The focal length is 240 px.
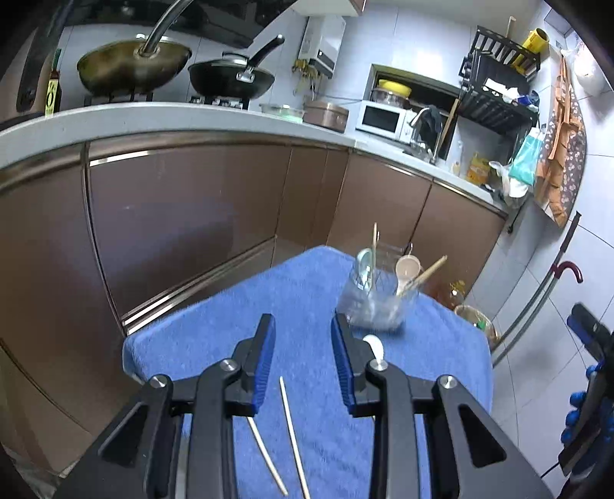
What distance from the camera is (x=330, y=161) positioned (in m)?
0.951

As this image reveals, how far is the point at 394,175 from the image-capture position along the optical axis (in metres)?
1.073

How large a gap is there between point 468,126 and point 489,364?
5.060 ft

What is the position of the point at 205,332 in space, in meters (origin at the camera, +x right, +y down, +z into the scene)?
(-0.164, 0.123, 0.355)

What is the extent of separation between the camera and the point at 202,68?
506 millimetres

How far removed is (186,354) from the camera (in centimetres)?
30.5

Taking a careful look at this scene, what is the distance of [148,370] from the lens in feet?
0.848

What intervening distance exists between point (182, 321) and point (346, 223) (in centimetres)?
109.1

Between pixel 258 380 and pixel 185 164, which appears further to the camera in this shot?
pixel 185 164

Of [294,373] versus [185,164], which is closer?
[294,373]

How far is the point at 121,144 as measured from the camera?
0.764 feet

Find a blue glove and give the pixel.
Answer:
(576, 415)

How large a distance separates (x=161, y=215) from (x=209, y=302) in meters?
0.186

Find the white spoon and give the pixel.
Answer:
(376, 346)

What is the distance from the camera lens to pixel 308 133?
2.200ft

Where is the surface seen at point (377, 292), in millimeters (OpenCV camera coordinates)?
(132, 61, 406)

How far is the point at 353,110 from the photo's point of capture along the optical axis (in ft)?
4.866

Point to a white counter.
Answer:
(115, 119)

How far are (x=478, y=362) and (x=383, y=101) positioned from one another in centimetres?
172.2

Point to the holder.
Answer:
(374, 303)

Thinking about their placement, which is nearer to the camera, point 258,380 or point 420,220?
point 258,380
